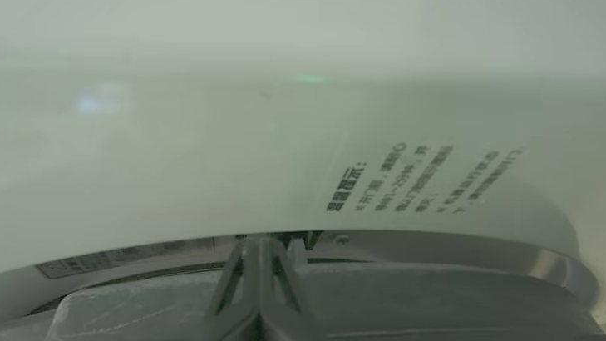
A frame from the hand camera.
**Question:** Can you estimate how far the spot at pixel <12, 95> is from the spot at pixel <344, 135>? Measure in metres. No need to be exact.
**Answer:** 0.07 m

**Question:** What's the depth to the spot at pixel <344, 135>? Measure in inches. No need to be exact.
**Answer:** 4 in

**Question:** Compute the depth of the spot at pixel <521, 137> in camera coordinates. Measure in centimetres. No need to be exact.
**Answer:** 12 cm

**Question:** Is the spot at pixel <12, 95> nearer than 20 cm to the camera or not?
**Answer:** Yes

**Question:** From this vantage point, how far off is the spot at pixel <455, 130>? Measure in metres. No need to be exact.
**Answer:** 0.11 m

